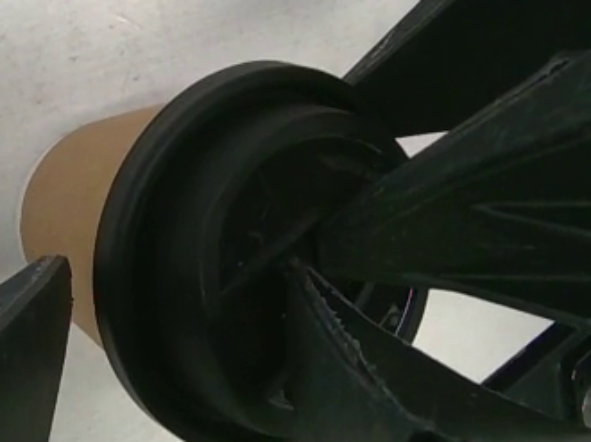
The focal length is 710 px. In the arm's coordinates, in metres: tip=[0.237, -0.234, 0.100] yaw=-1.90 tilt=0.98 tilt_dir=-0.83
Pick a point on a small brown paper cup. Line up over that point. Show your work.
Small brown paper cup: pixel (72, 179)
Spot straight below the gripper: (175, 278)
Offset right in the picture ≈ -0.001 m
Offset up in the picture ≈ 0.020 m
Picture right, in the arm's axes = (cos(yaw), sin(yaw)) = (cos(-1.90), sin(-1.90)) = (-0.323, -0.946)
Picture up, in the arm's axes = (-sin(yaw), cos(yaw)) = (0.946, -0.323)
Move = offset right × picture right + offset up × picture up = -0.001 × (-0.323, -0.946) + 0.020 × (0.946, -0.323) = (0.019, -0.006) m
New position = tip + move = (0.237, -0.234) + (0.019, -0.006) = (0.256, -0.240) m
Distance to move = √(0.019² + (-0.006)²) = 0.01992 m
Lined up to begin with (within 0.02 m)? 0.01992 < 0.02, so yes
